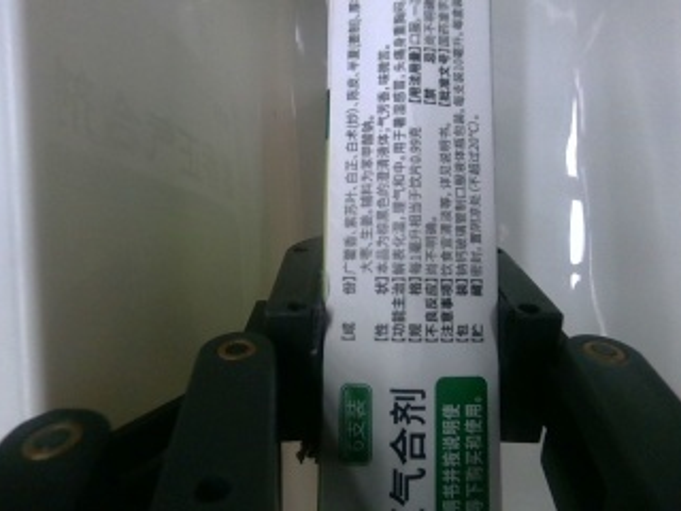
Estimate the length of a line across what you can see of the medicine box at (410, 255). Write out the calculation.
True size ≈ 2.9 cm
Edges: (324, 255), (494, 255)
Apparent size = 494 - 324 = 170 px
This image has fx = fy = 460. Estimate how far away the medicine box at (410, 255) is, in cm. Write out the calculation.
Depth = focal length · true size / apparent size = 460 · 2.9 / 170 = 7.8 cm
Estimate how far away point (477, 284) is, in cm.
7.9
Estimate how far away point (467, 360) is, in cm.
7.7
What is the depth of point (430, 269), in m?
0.080
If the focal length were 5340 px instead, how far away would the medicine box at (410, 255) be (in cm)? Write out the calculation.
Depth = focal length · true size / apparent size = 5340 · 2.9 / 170 = 91.1 cm
